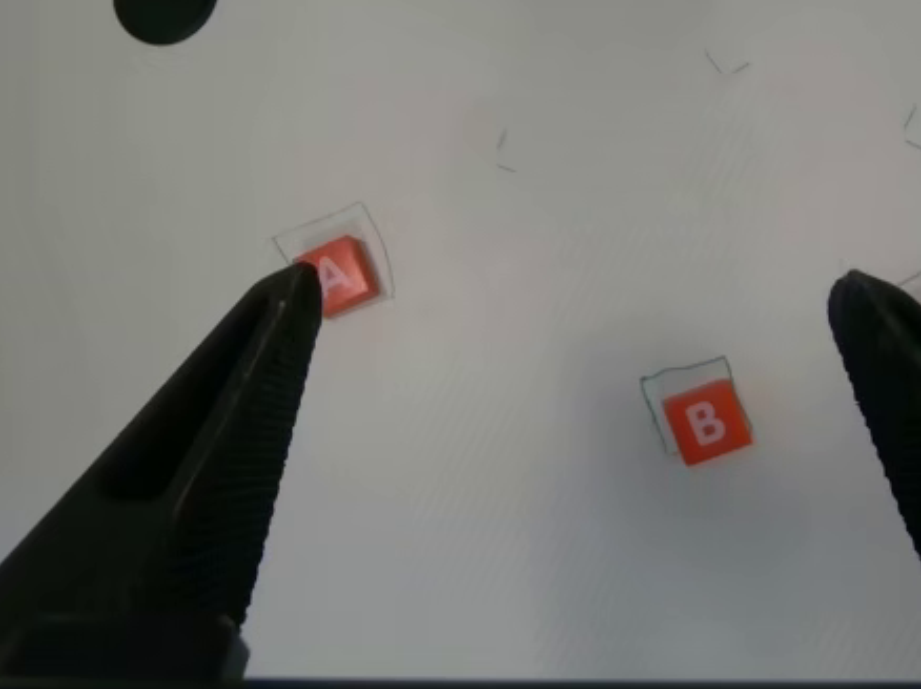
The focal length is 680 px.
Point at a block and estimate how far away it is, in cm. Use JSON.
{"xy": [705, 414], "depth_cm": 29.1}
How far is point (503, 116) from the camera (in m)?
0.323
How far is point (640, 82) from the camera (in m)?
0.316
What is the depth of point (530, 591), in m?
0.309
